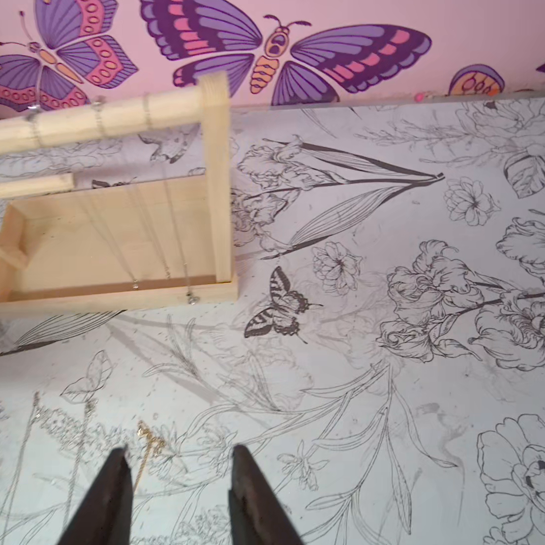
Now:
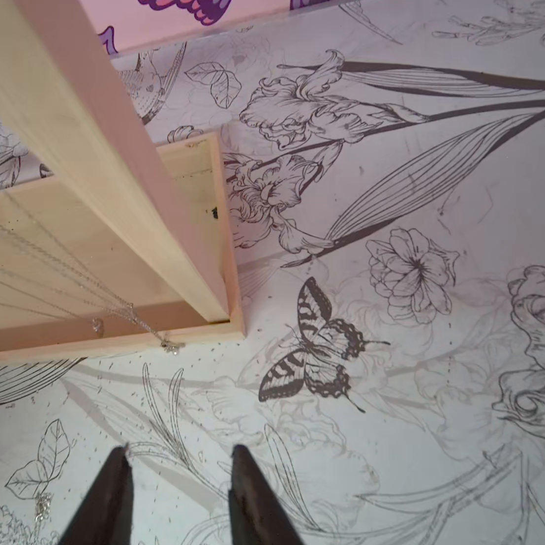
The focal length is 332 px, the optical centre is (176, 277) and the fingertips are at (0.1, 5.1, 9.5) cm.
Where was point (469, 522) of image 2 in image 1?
[361, 401]
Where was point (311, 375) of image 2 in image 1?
[276, 322]
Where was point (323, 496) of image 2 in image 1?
[281, 391]
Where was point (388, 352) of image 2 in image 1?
[322, 310]
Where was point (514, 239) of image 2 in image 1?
[391, 252]
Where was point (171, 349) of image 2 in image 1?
[191, 300]
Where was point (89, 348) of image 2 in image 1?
[138, 295]
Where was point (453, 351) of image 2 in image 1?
[357, 310]
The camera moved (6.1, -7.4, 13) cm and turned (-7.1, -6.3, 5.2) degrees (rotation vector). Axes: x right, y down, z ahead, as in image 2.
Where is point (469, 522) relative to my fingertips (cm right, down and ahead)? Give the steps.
In image 1: (361, 401)
Lens distortion: small
Corrected for the turn = (361, 401) rotated by (7.1, 6.3, -5.2) degrees = (414, 344)
Disparity in y = 344 - 522 = -178 px
Pixels from centre = 344 - 277 = 67 px
Depth = (focal length × move down - pixels from centre × move ahead) / disparity = (332 × (-7.4) - 67 × 13) / (-178) = (-2456.8 - 871) / (-178) = -3327.8 / (-178) = 18.7 cm
Right of the camera ≈ 16.5 cm
Down from the camera ≈ 12.9 cm
Offset = (right, down, depth) - fingertips = (16.5, 12.9, 18.7) - (0.1, 5.1, 9.5) = (16.4, 7.8, 9.2) cm
Is that point where the fingertips would close? no
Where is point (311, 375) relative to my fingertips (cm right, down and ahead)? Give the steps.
In image 1: (276, 322)
Lens distortion: small
Corrected for the turn = (276, 322) rotated by (7.1, 6.3, -5.2) degrees = (318, 270)
Disparity in y = 270 - 375 = -105 px
Pixels from centre = 270 - 277 = -7 px
Depth = (focal length × move down - pixels from centre × move ahead) / disparity = (332 × (-7.4) - (-7) × 13) / (-105) = (-2456.8 - (-91)) / (-105) = -2365.8 / (-105) = 22.5 cm
Right of the camera ≈ 9.2 cm
Down from the camera ≈ 6.2 cm
Offset = (right, down, depth) - fingertips = (9.2, 6.2, 22.5) - (0.1, 5.1, 9.5) = (9.1, 1.1, 13.0) cm
Is that point where the fingertips would close? no
